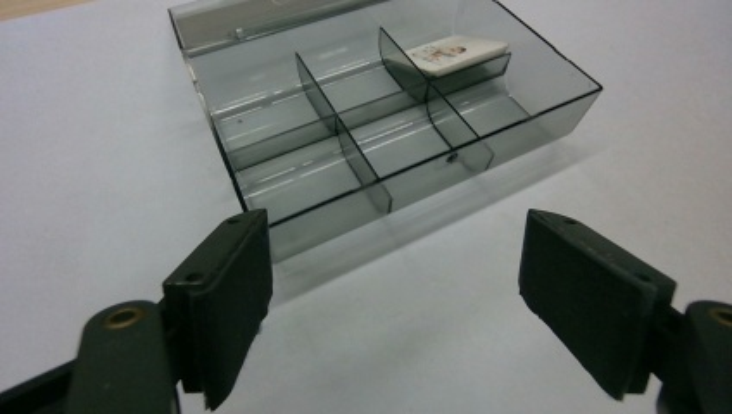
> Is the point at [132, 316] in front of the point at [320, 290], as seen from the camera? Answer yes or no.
yes
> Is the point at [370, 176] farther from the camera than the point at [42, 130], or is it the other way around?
point at [42, 130]
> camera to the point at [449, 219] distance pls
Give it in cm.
19.5
